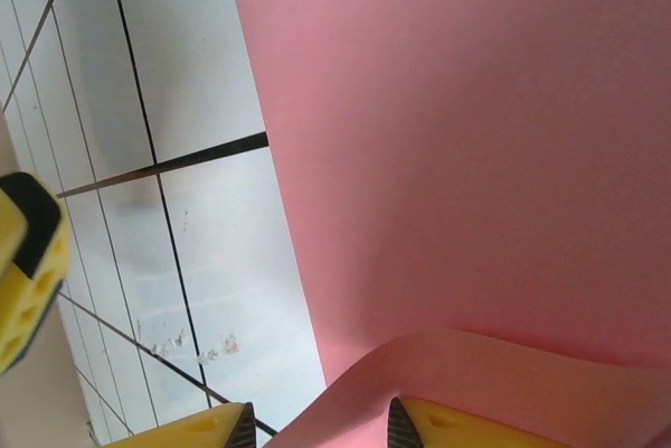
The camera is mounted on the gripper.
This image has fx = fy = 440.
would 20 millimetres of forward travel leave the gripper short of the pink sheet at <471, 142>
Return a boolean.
False
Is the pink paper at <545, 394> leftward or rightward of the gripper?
right
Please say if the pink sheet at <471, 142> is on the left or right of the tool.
right
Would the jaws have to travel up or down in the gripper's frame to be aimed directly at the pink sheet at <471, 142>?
Up
